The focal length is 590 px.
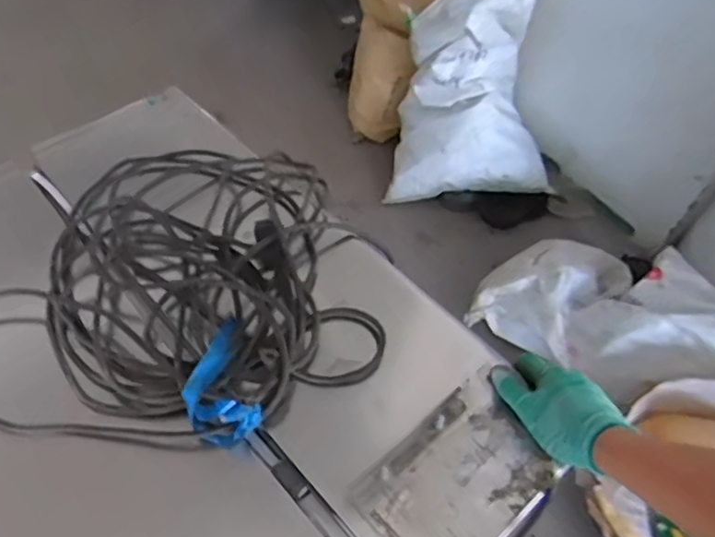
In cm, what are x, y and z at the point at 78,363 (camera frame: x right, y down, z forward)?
(-30.7, 10.4, 62.5)

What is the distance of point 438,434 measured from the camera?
0.601 meters

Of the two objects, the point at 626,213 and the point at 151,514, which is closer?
the point at 151,514

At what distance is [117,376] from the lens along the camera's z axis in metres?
0.620

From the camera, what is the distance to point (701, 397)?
1198 millimetres

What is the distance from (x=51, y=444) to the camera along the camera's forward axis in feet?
1.878

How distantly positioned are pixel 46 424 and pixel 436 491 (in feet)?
1.310

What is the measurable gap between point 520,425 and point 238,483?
0.947ft

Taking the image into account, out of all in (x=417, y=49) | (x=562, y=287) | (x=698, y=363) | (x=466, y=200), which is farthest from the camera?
(x=466, y=200)

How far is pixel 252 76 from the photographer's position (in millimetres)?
2201

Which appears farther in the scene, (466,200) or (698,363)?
(466,200)

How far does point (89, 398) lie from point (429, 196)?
1304 mm

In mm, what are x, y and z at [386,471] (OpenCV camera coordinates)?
(27, 195, 571)

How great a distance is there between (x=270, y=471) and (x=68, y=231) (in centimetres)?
41.8

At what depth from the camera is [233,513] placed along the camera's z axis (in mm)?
552

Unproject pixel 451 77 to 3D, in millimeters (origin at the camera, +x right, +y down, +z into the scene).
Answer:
(245, -505, 1601)

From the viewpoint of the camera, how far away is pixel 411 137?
5.726 feet

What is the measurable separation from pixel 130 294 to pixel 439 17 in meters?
1.138

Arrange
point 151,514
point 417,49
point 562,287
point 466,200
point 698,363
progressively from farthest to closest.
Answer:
1. point 466,200
2. point 417,49
3. point 562,287
4. point 698,363
5. point 151,514

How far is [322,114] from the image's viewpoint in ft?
7.061

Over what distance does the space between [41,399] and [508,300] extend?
110.6 centimetres

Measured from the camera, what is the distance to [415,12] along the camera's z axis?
1586 millimetres

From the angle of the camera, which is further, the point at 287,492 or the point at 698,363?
the point at 698,363
